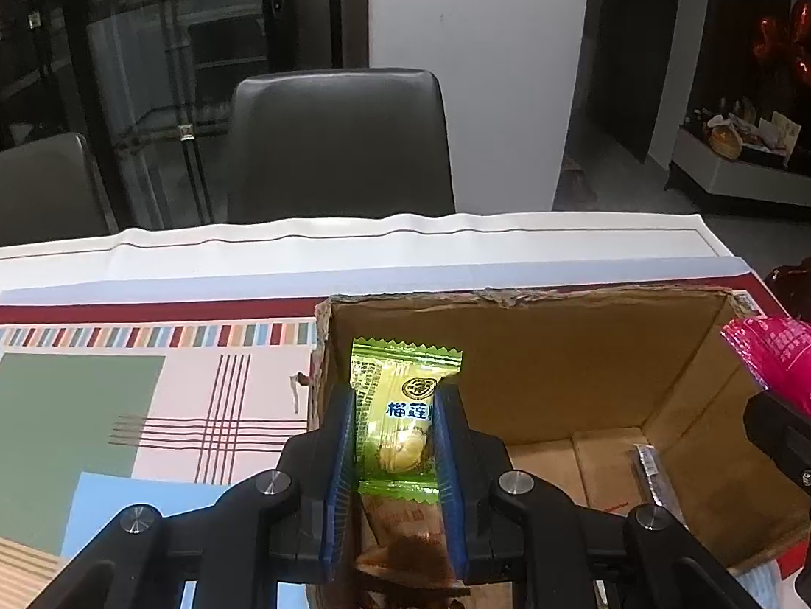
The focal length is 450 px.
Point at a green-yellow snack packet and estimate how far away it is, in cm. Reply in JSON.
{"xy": [392, 378], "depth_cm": 12.5}
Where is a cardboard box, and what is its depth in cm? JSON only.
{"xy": [576, 378], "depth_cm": 25.0}
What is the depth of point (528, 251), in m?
0.50
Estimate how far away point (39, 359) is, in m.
0.36
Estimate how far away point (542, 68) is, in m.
1.13
